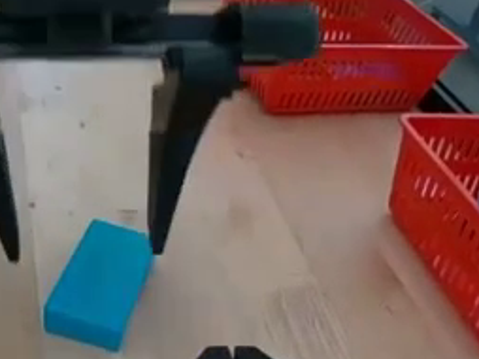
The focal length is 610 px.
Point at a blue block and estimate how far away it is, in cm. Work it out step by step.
Pixel: (99, 288)
Edge pixels: (64, 270), (136, 298)
Apparent span = √((136 - 64)² + (298 - 270)²) = 77 px
Physical span ≈ 3.4 cm
Depth = focal length · physical span / apparent span = 610 · 3.4 / 77 = 26.9 cm
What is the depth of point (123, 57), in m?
0.238
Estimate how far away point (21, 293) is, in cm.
27.9
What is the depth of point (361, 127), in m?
0.435
